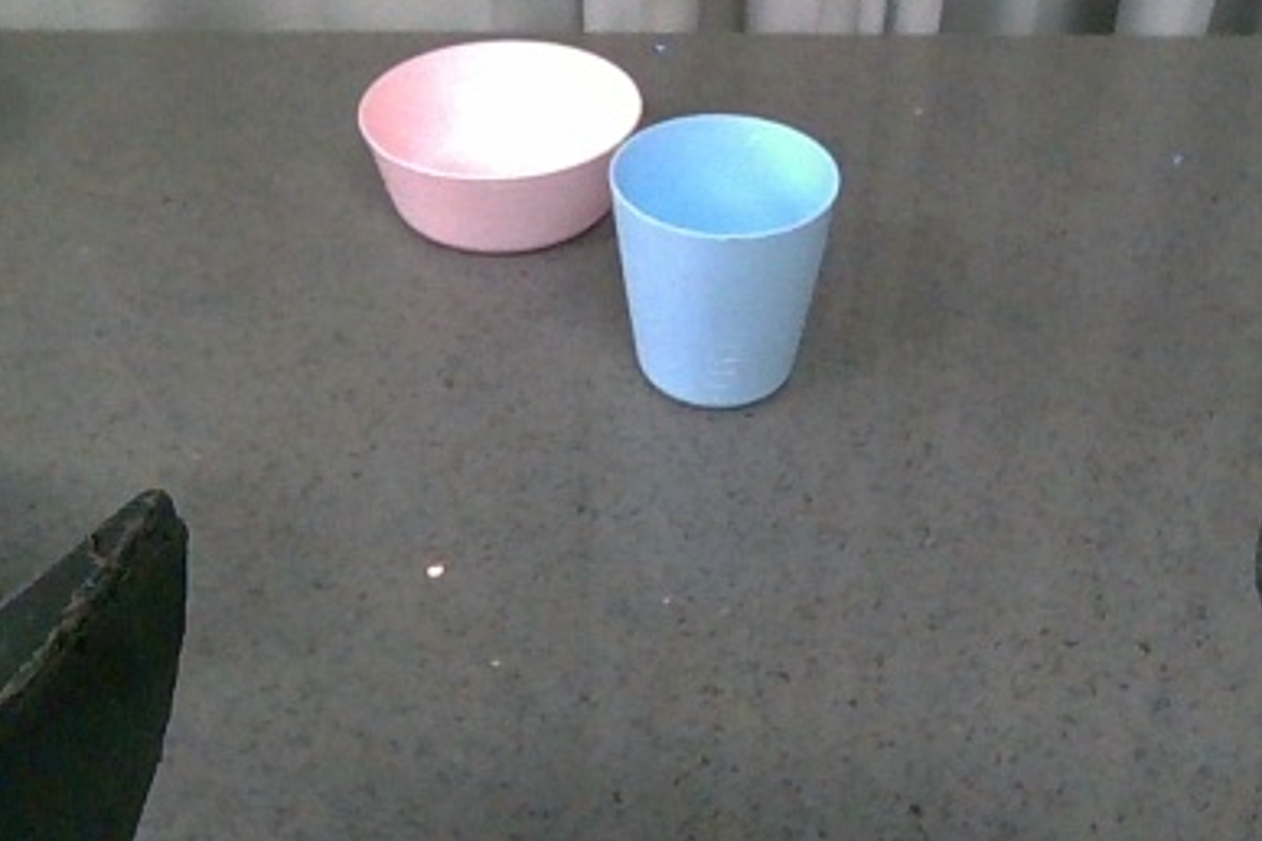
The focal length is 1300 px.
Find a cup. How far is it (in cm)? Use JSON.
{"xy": [722, 197], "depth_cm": 47.9}
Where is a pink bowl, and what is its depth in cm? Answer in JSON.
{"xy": [490, 135], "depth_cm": 61.1}
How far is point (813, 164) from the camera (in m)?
0.45
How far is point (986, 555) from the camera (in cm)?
40.6
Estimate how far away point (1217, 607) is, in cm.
38.8
